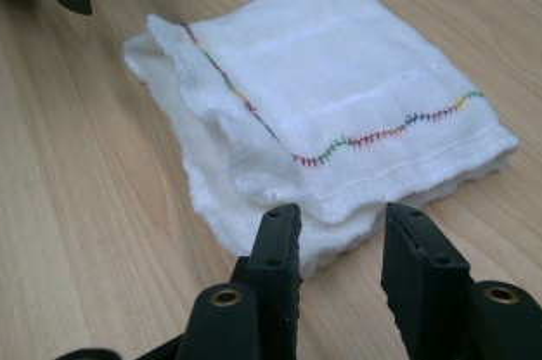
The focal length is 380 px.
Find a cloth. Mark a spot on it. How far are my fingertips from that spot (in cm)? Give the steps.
Where the fingertips would meet: pixel (340, 236), depth ≈ 11.2 cm
Cloth: pixel (333, 120), depth ≈ 16.3 cm
Forward = object depth - fingertip depth = 16.3 - 11.2 = 5.1 cm
Right of the fingertips ≈ 0.1 cm
Down from the fingertips ≈ -4.7 cm
Straight-line distance = √(forward² + right² + down²) = √(5.1² + 0.1² + (-4.7)²) = 6.9 cm
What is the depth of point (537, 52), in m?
0.235
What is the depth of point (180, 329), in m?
0.139
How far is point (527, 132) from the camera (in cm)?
19.8
